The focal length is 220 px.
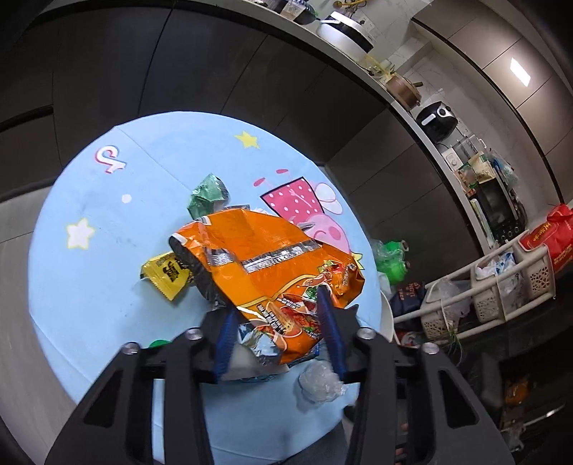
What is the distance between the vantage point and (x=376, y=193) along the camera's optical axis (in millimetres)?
1411

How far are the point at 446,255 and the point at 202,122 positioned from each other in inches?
57.28

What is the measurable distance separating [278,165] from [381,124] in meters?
1.27

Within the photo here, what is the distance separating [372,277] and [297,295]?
0.32 meters

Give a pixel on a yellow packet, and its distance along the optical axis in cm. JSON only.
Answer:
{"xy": [167, 274], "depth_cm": 18.6}

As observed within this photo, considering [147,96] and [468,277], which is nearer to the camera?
[147,96]

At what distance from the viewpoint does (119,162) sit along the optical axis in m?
0.22

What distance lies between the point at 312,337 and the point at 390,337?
53.7 centimetres

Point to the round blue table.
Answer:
(90,304)

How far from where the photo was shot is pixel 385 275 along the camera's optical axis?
1.02 metres

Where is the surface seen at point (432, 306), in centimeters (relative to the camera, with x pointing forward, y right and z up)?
(80.3, 69.0, -30.0)

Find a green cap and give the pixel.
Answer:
(158, 343)

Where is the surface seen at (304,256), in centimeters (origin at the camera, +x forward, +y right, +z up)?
(17.6, 1.9, -1.2)

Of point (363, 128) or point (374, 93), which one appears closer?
point (374, 93)

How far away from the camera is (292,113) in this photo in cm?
96.5

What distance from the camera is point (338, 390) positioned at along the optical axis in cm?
20.8

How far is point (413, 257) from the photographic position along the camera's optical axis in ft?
4.24

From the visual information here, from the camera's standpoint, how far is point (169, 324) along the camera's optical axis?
19.0 centimetres

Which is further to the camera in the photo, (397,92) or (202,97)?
(397,92)

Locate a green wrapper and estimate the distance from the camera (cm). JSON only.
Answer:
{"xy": [208, 195], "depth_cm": 19.0}

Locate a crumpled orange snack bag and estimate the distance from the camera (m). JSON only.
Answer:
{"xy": [265, 258], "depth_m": 0.160}

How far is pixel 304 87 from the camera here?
0.81 meters
